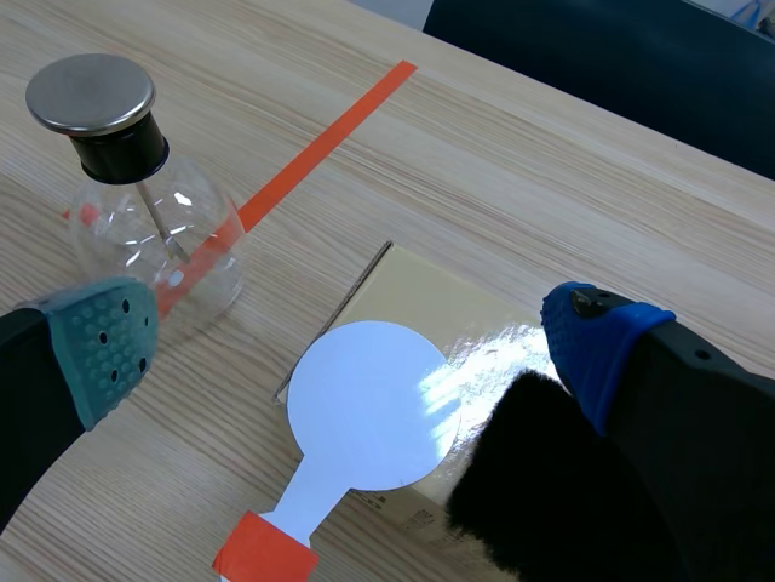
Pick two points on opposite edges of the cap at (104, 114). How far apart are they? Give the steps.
Real span ≈ 4.5 cm
Edges: (74, 143), (148, 74)
Apparent span = √((148 − 74)² + (143 − 74)²) = 101 px
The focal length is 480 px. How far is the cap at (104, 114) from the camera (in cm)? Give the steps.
Depth = focal length × real span ÷ apparent span = 480 × 4.5 ÷ 101 = 21.4 cm
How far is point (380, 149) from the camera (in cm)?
42.3
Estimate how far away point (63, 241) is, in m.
0.343
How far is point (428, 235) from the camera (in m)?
0.373
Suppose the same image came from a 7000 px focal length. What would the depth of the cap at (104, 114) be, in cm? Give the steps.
Depth = focal length × real span ÷ apparent span = 7000 × 4.5 ÷ 101 = 311.9 cm
